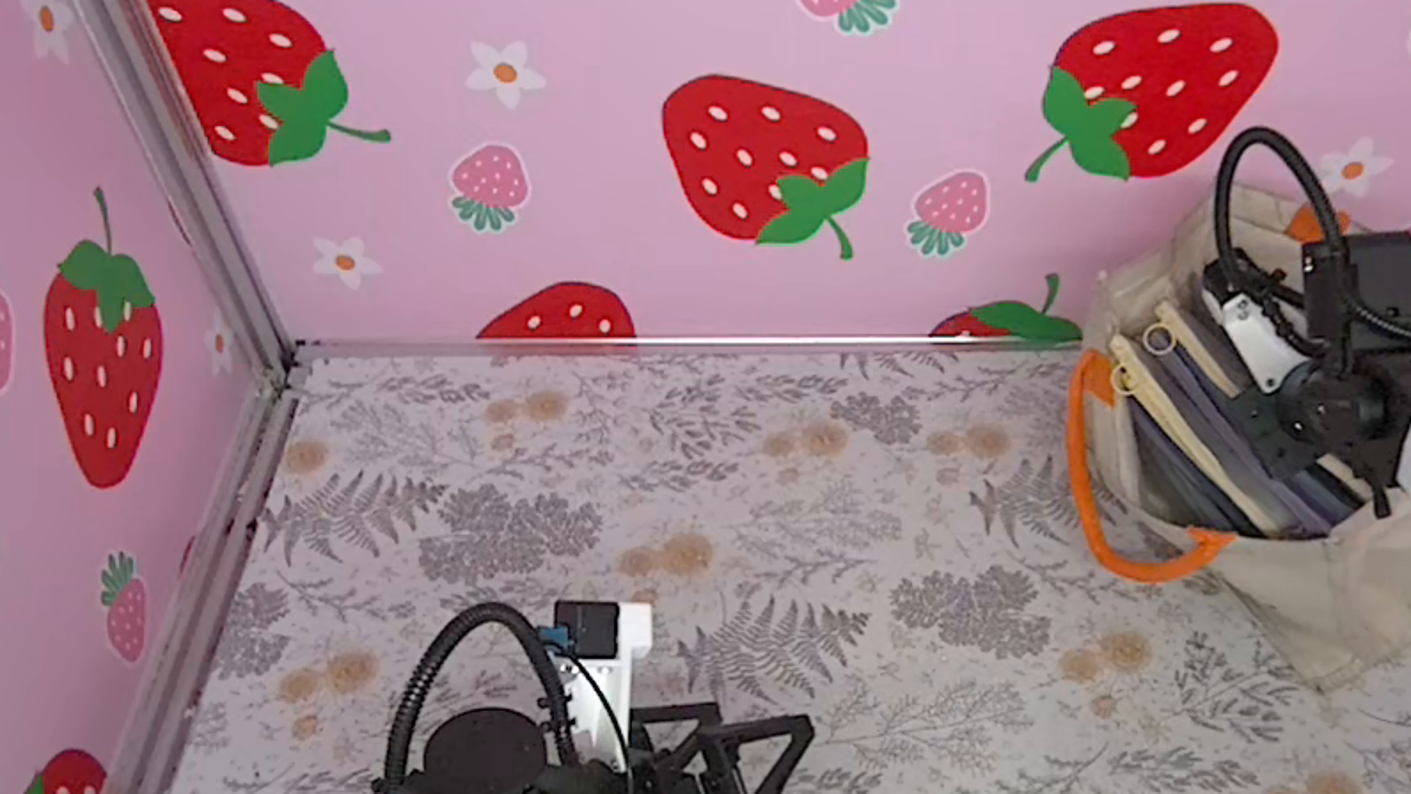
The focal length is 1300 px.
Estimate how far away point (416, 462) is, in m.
1.15
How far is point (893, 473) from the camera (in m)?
1.15
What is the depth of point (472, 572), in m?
1.08
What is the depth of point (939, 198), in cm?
115.3
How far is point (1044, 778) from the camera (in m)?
0.96
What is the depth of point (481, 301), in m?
1.23
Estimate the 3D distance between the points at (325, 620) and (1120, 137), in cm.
77.2
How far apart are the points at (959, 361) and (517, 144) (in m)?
0.45
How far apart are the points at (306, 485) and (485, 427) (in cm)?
16.1
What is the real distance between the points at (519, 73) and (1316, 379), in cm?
66.6
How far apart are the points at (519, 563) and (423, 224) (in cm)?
32.8
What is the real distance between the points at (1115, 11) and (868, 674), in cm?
55.3
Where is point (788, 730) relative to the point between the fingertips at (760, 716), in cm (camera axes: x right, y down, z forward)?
1.8, -0.2, -5.1
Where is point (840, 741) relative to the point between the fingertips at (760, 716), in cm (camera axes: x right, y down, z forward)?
5.0, 5.8, 20.9
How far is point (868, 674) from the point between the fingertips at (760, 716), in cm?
25.3
